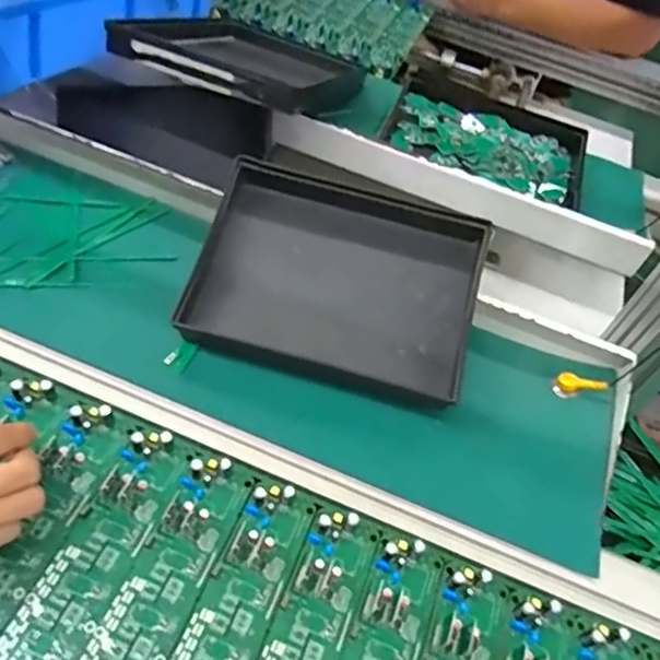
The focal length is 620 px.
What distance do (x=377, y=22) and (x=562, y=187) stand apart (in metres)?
0.418

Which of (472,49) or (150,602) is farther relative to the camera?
(472,49)

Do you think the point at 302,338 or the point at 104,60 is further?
the point at 104,60

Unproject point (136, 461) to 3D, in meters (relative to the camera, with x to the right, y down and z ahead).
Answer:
(-0.137, 0.093, 0.442)

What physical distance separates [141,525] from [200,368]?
128 millimetres

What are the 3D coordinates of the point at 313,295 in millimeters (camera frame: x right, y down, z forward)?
(-15, -30, 541)

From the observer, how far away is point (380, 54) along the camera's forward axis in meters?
0.867

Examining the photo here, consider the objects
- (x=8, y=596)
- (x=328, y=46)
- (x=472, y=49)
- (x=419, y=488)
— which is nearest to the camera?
(x=8, y=596)

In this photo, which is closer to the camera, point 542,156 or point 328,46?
point 542,156

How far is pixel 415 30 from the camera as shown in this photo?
3.115 ft

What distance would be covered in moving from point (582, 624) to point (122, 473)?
0.332 meters

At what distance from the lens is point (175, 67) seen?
0.568 meters

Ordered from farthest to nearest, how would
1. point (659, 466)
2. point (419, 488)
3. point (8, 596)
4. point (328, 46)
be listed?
point (328, 46), point (659, 466), point (419, 488), point (8, 596)

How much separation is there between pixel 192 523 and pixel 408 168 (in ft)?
1.380

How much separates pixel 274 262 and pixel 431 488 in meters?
0.229

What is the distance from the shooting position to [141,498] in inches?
16.97

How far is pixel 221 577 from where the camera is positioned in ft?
1.340

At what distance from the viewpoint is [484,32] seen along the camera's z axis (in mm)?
1006

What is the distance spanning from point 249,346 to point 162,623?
207mm

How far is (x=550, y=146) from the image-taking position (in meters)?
0.755

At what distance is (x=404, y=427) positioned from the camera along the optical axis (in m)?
0.503

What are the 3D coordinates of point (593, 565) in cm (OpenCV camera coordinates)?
(18.7, 16.7, 44.3)

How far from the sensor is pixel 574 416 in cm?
52.5
